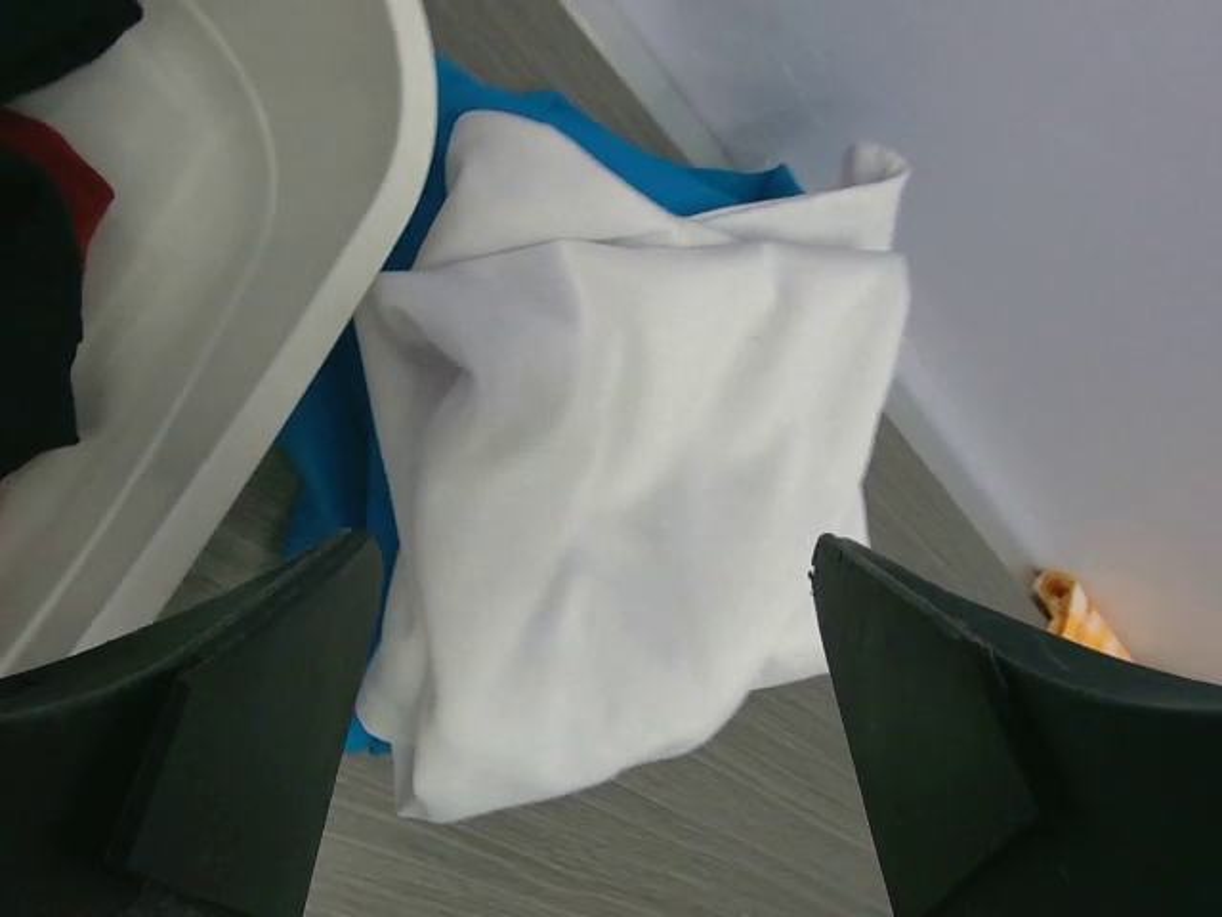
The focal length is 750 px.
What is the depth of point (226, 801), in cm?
8.9
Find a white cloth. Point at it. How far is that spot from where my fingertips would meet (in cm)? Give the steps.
Where the fingertips would meet: pixel (596, 554), depth ~ 14.9 cm
White cloth: pixel (625, 396), depth ~ 22.1 cm
Ahead = object depth - fingertip depth = 22.1 - 14.9 = 7.2 cm
Right of the fingertips ~ 0.7 cm
Down from the fingertips ~ -3.8 cm
Total distance = sqrt(ahead**2 + right**2 + down**2) = sqrt(7.2**2 + 0.7**2 + (-3.8)**2) = 8.2 cm
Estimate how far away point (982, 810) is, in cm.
8.5
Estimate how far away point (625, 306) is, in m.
0.216
